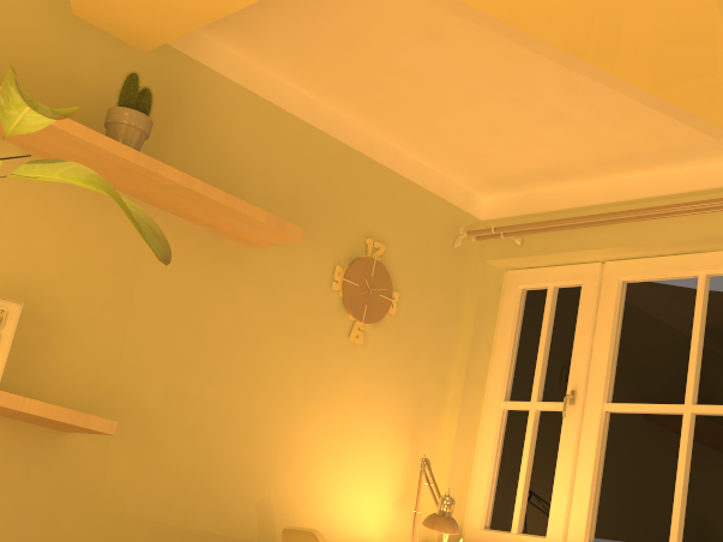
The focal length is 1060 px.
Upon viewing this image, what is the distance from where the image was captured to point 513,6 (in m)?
2.77

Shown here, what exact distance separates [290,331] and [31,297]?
103 cm

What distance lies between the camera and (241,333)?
385cm

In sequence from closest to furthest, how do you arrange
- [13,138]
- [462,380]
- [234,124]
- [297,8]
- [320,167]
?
[13,138], [297,8], [234,124], [320,167], [462,380]

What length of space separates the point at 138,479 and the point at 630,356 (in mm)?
1945

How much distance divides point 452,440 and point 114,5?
2.29 metres

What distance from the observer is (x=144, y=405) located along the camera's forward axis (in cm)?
356

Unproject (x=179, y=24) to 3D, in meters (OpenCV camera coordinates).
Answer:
(-0.55, -0.75, 3.24)

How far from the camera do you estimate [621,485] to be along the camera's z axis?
402cm

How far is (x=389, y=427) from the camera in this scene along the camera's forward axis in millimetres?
4319

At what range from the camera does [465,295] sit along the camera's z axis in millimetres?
4695

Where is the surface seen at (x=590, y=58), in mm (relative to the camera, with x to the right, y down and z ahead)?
(638, -593, 2940)

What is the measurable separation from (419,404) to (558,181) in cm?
111

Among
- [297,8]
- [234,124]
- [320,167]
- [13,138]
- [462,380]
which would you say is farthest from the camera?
[462,380]

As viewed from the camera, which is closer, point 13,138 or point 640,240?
point 13,138

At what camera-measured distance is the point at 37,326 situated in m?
3.33

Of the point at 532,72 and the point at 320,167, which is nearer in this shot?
the point at 532,72

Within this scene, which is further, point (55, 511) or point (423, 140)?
point (423, 140)

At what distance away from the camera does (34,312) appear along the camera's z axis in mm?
3321

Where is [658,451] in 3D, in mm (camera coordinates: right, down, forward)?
(1117, 678, 3950)

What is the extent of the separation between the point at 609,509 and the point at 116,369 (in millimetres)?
1912

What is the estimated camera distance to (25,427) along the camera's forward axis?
10.7ft

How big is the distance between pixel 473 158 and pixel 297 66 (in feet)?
2.96
